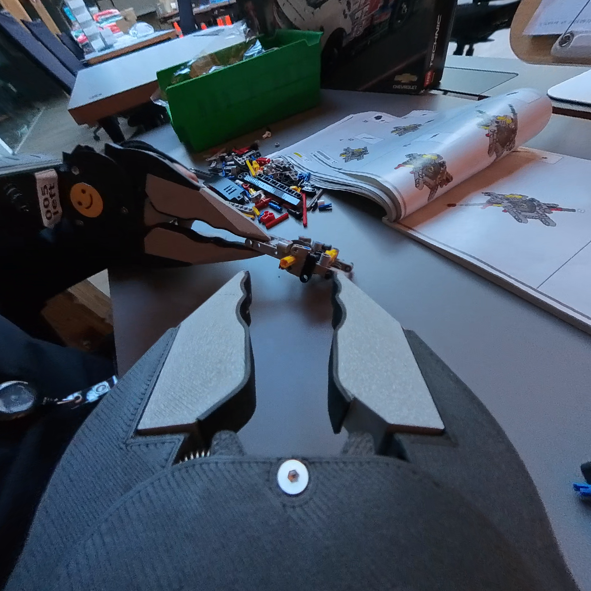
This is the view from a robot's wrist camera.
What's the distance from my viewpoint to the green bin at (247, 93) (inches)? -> Approx. 17.9 inches
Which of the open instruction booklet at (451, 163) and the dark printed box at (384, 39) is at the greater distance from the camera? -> The dark printed box
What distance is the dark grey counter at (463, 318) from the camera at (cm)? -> Approx. 19.1 centimeters
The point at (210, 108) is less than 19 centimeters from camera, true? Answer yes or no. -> No
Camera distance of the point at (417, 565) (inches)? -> Approx. 1.6 inches
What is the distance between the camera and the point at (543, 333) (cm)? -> Approx. 17.4 centimeters
